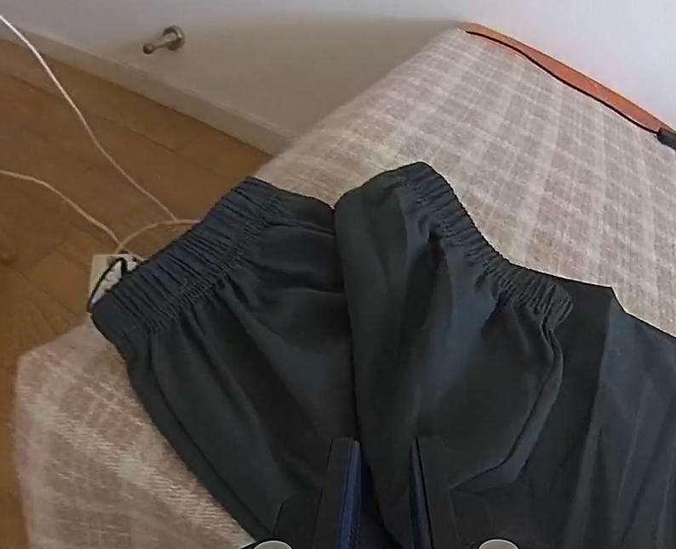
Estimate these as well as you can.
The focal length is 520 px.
distance from camera to the dark pants at (564,399)? A rough figure will do. Say it as you would aloud.
Twenty centimetres
Find the checked blanket and give the pixel.
(607,162)
Please verify whether the lens is less than 8 centimetres from the point at (147,417). Write 1 for yes and 0 for no.
0
